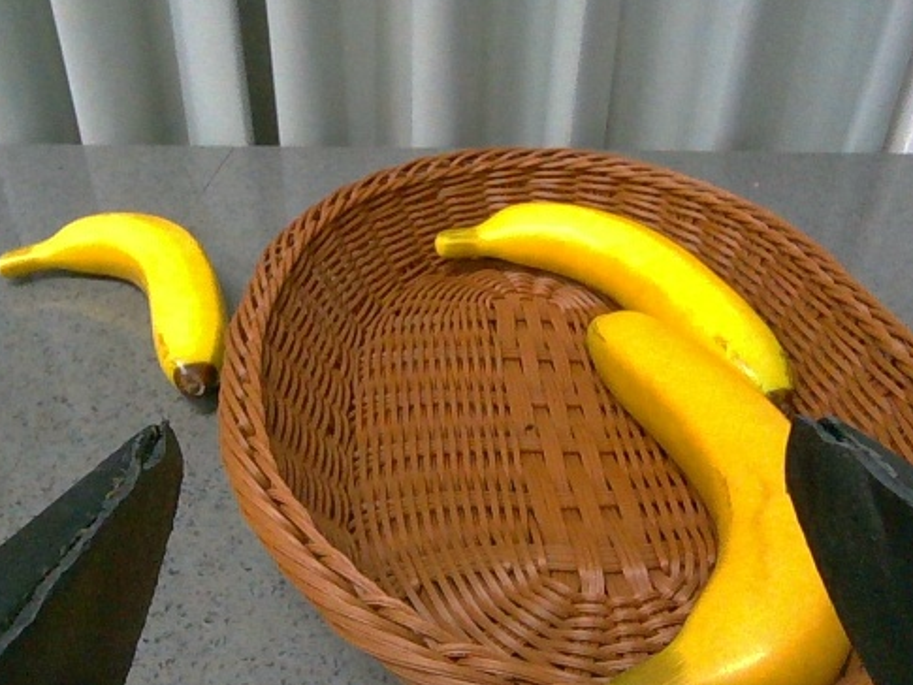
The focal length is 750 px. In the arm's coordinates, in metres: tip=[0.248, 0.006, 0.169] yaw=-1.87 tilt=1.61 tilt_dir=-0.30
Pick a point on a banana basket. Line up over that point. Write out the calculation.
Banana basket: pixel (439, 469)
Spot straight below the gripper: below the picture
Error right in the picture ≈ 0.003 m
Error up in the picture ≈ 0.146 m
Picture right, in the arm's axes = (cos(yaw), sin(yaw)) = (cos(-1.87), sin(-1.87)) = (-0.295, -0.956)
Picture up, in the arm's axes = (-sin(yaw), cos(yaw)) = (0.956, -0.295)
Move = error right × picture right + error up × picture up = 0.003 × (-0.295, -0.956) + 0.146 × (0.956, -0.295) = (0.139, -0.046) m
Goal = tip + move = (0.248, 0.006) + (0.139, -0.046) = (0.387, -0.040) m
Length of the move = √(0.139² + (-0.046)²) = 0.146 m
Lined up already (within 0.02 m)? 0.146 ≥ 0.02, so no
